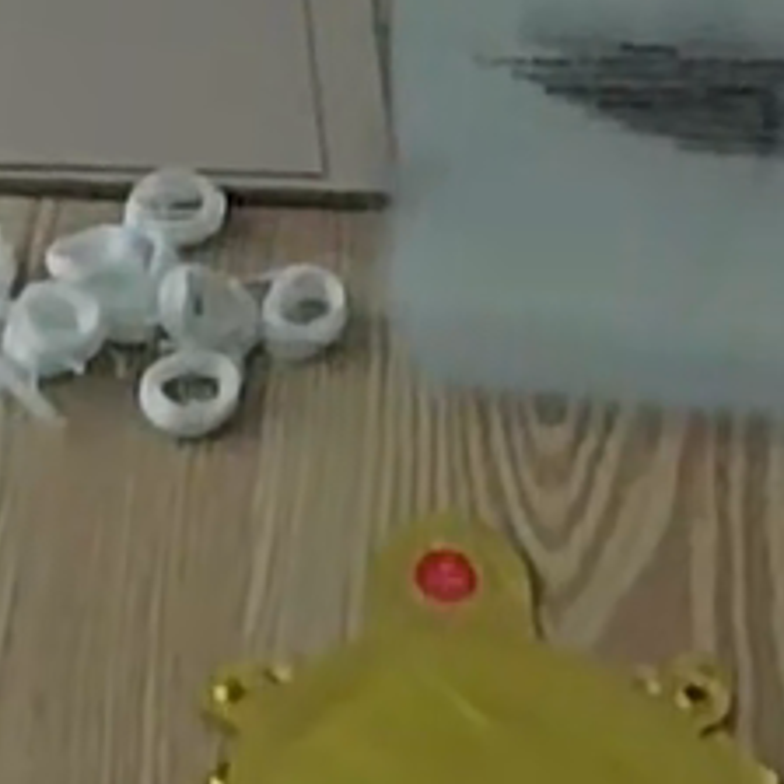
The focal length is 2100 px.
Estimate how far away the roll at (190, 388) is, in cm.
54.4
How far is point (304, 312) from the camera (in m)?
0.561
